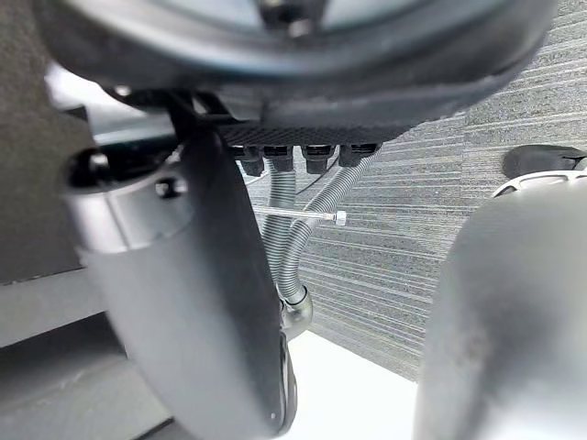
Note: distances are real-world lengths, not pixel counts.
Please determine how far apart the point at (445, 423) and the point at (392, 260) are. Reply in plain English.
Close to 65.9 centimetres.
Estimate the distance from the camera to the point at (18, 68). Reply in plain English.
11.5 centimetres, roughly.
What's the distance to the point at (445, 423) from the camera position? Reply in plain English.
8.9 centimetres.
